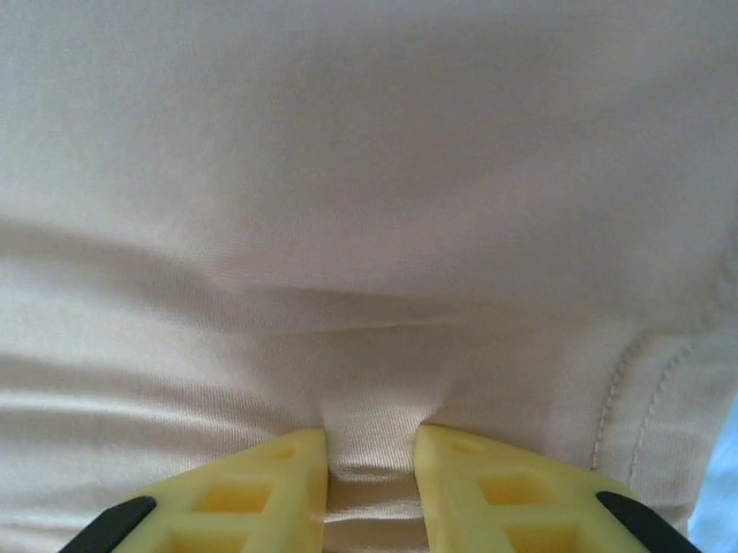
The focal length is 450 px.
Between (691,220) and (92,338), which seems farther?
(92,338)

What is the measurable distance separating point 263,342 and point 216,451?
0.106 ft

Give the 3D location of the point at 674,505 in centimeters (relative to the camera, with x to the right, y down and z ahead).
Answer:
(6.3, 4.7, 9.2)

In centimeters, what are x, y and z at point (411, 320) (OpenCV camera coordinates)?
(0.7, 0.8, 7.7)

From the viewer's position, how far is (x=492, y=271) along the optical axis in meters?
0.072

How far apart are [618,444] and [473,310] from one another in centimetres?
4.1

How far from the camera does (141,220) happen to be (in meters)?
0.076

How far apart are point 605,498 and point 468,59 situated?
2.49 inches

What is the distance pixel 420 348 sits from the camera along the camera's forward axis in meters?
0.080

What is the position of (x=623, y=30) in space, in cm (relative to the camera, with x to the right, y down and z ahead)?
(3.2, -3.2, 5.7)

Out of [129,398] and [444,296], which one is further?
[129,398]

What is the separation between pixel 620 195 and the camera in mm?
65

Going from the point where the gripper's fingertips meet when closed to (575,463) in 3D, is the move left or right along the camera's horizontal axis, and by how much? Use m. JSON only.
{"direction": "right", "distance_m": 0.040}

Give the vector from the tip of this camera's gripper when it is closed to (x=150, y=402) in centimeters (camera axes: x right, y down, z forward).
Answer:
(-4.8, -0.9, 0.1)

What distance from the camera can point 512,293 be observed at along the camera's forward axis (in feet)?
0.240

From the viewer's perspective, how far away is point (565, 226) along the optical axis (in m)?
0.068

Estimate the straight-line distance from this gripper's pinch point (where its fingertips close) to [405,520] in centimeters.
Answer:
2.1

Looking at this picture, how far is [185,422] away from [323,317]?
0.042 meters

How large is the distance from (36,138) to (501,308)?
8.1cm

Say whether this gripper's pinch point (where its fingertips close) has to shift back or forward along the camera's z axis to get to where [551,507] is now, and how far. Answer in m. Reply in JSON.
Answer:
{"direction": "back", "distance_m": 0.033}

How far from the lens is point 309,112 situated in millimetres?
66

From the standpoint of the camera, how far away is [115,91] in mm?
67

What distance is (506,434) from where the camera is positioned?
0.087 metres

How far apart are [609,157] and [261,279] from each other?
2.25 inches

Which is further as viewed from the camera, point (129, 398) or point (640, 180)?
point (129, 398)
